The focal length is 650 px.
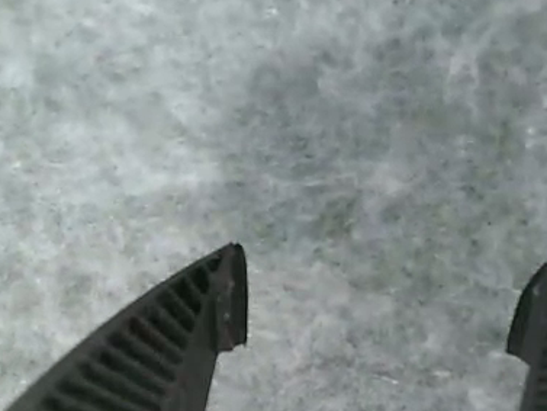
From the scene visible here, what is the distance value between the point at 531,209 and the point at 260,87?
2.37 inches

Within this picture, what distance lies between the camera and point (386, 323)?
0.137 meters

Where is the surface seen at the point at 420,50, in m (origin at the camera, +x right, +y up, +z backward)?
(0.029, 0.031, -0.127)

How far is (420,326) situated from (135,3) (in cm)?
8.8

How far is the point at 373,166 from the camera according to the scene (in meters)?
0.132

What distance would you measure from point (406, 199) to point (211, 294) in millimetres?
46

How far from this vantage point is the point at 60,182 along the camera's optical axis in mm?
137

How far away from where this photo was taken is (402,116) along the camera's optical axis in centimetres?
13.0

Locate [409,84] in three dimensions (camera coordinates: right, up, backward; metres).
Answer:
(0.027, 0.024, -0.129)

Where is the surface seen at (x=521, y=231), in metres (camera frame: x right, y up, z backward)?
(0.050, -0.005, -0.132)

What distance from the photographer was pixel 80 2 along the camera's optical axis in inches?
5.16

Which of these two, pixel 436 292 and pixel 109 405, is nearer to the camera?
pixel 109 405

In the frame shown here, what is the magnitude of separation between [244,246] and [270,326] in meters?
0.018

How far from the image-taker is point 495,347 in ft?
0.447

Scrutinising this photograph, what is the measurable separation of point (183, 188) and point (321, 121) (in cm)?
3.1

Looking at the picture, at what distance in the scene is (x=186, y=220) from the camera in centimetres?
13.6

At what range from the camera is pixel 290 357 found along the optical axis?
0.140 m

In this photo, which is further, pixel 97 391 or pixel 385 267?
pixel 385 267

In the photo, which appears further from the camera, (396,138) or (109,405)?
(396,138)

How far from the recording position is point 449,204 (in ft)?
0.433
